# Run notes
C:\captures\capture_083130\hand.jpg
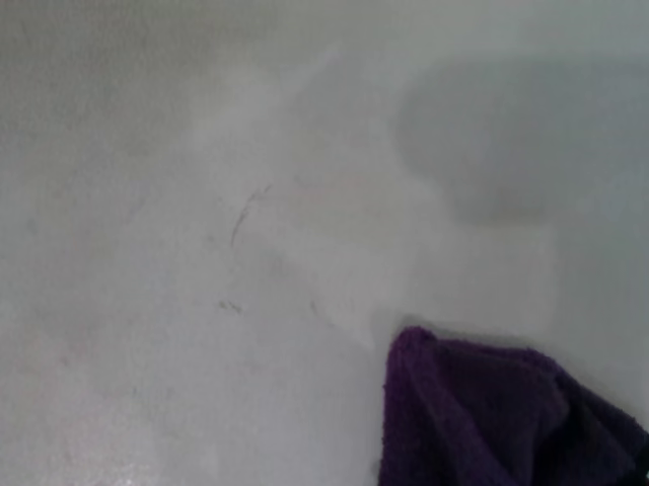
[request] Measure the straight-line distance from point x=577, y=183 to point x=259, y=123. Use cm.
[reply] 11.7
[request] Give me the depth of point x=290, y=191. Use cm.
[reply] 20.9
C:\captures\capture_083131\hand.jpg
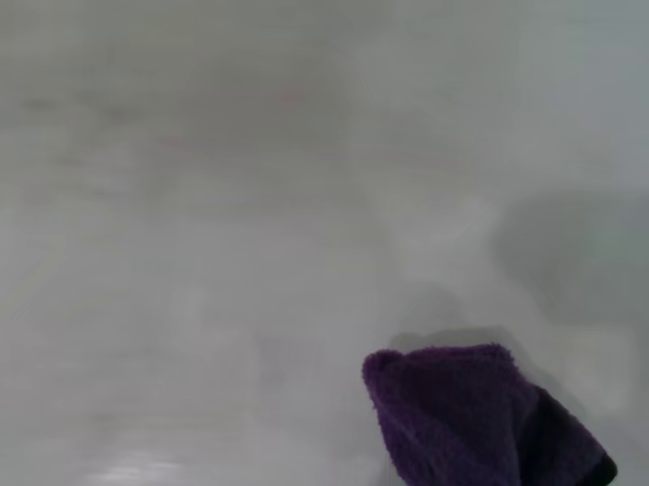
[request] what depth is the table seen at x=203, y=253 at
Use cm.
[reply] 24.7
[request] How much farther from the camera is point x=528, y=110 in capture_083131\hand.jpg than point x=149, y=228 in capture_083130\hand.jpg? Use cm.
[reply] 4.7
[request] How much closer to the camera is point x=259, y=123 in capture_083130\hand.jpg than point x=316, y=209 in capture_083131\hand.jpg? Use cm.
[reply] 4.1
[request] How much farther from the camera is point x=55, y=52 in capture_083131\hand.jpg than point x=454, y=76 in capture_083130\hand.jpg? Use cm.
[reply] 3.5
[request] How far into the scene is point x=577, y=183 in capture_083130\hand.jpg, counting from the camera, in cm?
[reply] 22.6
